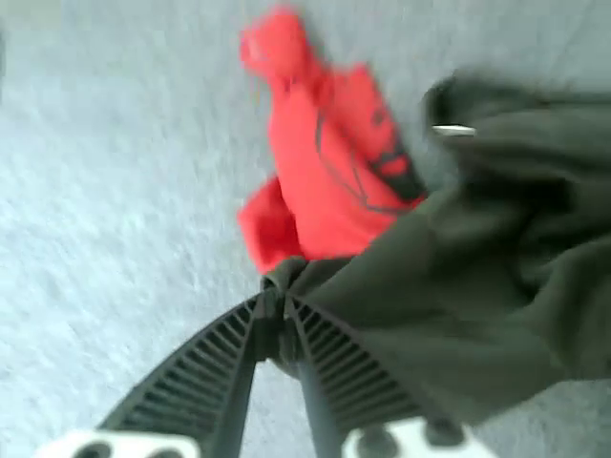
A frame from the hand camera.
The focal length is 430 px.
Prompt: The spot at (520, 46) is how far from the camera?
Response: 12.2 in.

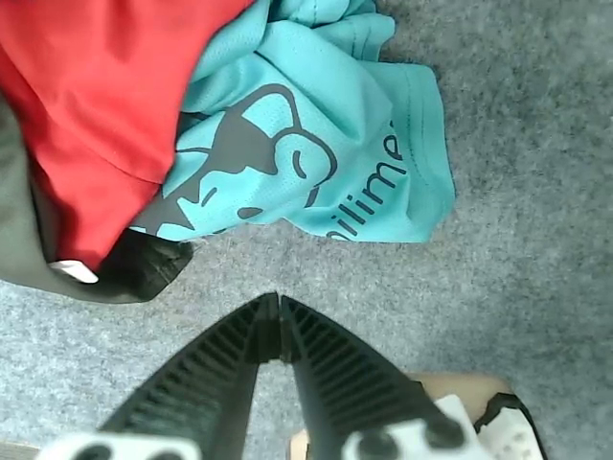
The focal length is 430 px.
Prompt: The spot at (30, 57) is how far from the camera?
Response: 6.1 in.

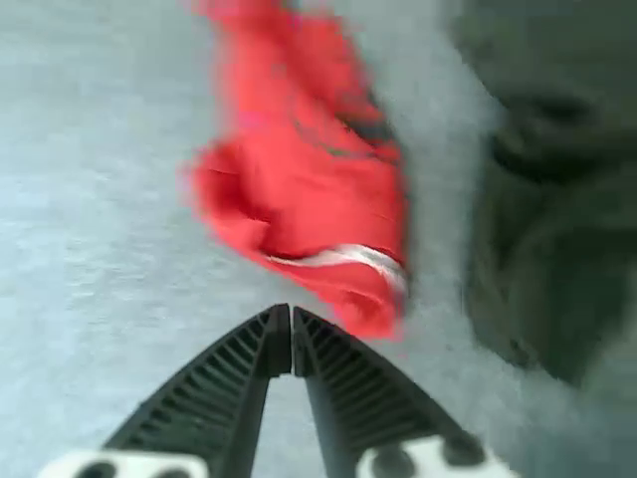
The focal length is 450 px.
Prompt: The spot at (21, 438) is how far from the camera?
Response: 12.9 in.

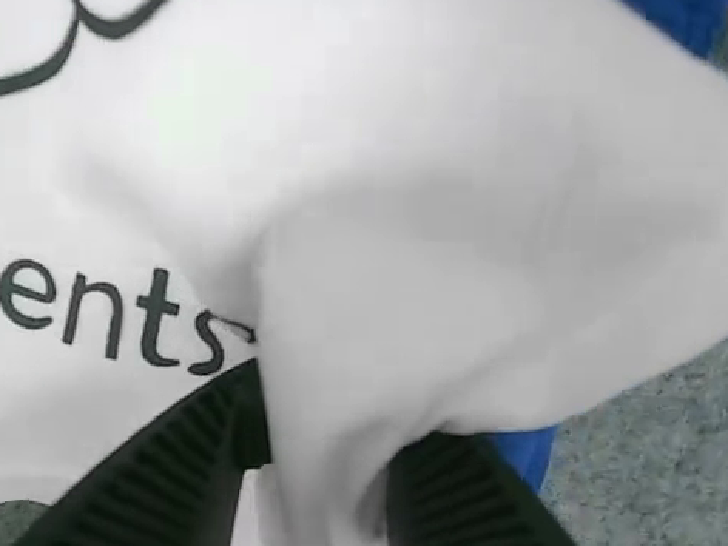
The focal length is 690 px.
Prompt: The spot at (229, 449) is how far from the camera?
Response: 4.2 in.

